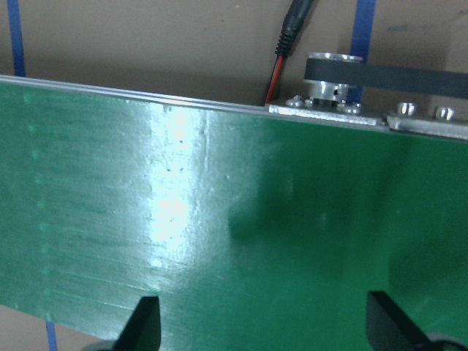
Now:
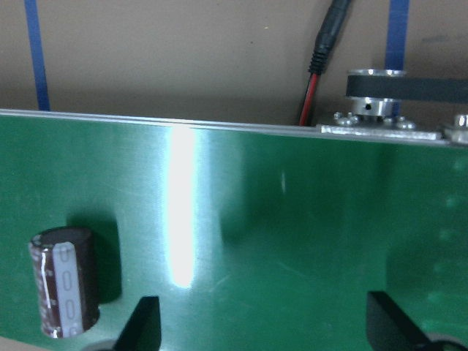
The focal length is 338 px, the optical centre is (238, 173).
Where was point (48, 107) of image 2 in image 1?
[24, 75]
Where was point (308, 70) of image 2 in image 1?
[275, 52]
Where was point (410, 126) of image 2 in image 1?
[355, 111]
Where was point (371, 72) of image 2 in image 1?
[327, 55]
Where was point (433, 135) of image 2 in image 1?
[374, 121]
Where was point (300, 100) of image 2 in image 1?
[267, 81]
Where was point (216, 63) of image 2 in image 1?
[187, 40]
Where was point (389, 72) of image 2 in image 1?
[345, 57]
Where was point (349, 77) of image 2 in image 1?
[308, 60]
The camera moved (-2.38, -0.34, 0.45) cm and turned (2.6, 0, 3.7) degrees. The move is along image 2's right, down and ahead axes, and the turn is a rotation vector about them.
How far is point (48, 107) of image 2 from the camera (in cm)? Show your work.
In image 1: (24, 75)
Lens distortion: small
With the camera's turn undone = (24, 75) rotated by (-2.6, 0, -3.7) degrees = (21, 105)
Parallax in x = 21 − 48 = -27 px
Pixels from centre = 21 − 238 = -217 px
Depth = (focal length × move right − pixels from centre × move ahead) ÷ parallax = (338 × (-2.38) − (-217) × 0.45) ÷ (-27) = (-804.44 − (-97.65)) ÷ (-27) = -706.79 ÷ (-27) = 26.2 cm
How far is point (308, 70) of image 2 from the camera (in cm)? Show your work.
In image 1: (275, 52)
Lens distortion: small
With the camera's turn undone = (275, 52) rotated by (-2.6, 0, -3.7) degrees = (267, 67)
Parallax in x = 267 − 308 = -41 px
Pixels from centre = 267 − 238 = 29 px
Depth = (focal length × move right − pixels from centre × move ahead) ÷ parallax = (338 × (-2.38) − 29 × 0.45) ÷ (-41) = (-804.44 − 13.05) ÷ (-41) = -817.49 ÷ (-41) = 19.9 cm
